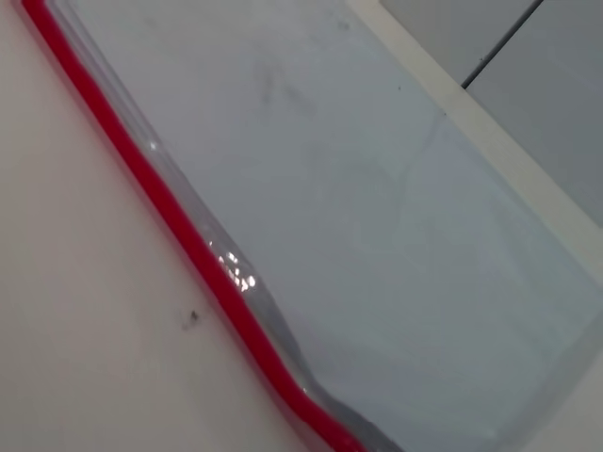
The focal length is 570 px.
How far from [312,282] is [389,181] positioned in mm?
99

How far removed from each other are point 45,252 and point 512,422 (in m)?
0.217

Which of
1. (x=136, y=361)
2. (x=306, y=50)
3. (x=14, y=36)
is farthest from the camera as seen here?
(x=306, y=50)

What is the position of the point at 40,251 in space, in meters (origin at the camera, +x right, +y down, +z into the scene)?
(-0.097, 0.009, 0.209)

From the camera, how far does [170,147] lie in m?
0.271

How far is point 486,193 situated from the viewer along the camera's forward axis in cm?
36.8

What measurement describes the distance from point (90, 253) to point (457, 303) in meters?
0.180

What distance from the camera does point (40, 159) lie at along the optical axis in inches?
9.12

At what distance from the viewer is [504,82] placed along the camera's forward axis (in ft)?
1.352

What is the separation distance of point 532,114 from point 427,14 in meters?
0.108

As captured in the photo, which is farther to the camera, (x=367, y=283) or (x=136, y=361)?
(x=367, y=283)

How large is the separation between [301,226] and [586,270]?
0.204 meters

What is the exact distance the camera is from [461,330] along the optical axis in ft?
0.940

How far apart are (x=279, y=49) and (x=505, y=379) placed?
0.760 ft

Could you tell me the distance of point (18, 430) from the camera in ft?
0.587

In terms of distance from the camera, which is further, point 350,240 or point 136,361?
point 350,240

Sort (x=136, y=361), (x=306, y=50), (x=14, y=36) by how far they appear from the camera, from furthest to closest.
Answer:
1. (x=306, y=50)
2. (x=14, y=36)
3. (x=136, y=361)

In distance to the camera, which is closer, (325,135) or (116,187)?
(116,187)

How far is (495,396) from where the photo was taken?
27.4 centimetres

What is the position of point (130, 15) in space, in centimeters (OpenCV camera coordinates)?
(-9.6, -11.4, 31.1)

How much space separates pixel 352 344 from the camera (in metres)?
0.252

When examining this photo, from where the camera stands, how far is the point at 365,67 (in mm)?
392

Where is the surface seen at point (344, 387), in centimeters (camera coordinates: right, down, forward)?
(1.5, 6.7, 23.9)
